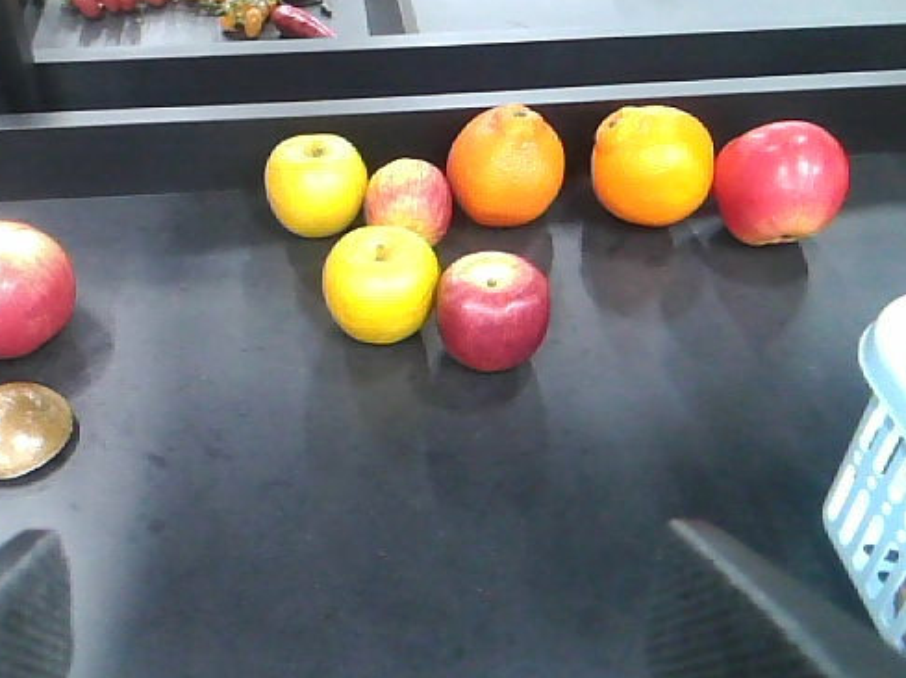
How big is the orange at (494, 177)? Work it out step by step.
Actual span ≈ 9.0 cm
Edge pixels: (463, 209), (548, 124)
Span in the image = √((548 − 463)² + (209 − 124)²) = 120 px
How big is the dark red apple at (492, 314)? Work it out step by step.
Actual span ≈ 8.1 cm
Edge pixels: (492, 251), (492, 371)
Span in the image = 371 − 251 = 120 px
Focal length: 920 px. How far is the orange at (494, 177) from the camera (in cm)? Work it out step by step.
Depth = focal length × actual span ÷ span in the image = 920 × 9.0 ÷ 120 = 69.0 cm
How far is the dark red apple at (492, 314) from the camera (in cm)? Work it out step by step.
Depth = focal length × actual span ÷ span in the image = 920 × 8.1 ÷ 120 = 62.1 cm
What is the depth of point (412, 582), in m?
0.512
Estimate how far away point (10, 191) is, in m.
0.761
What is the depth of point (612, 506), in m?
0.550
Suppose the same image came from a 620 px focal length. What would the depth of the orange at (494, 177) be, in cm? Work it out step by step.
Depth = focal length × actual span ÷ span in the image = 620 × 9.0 ÷ 120 = 46.5 cm
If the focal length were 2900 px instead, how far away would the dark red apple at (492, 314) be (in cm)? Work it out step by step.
Depth = focal length × actual span ÷ span in the image = 2900 × 8.1 ÷ 120 = 195.8 cm
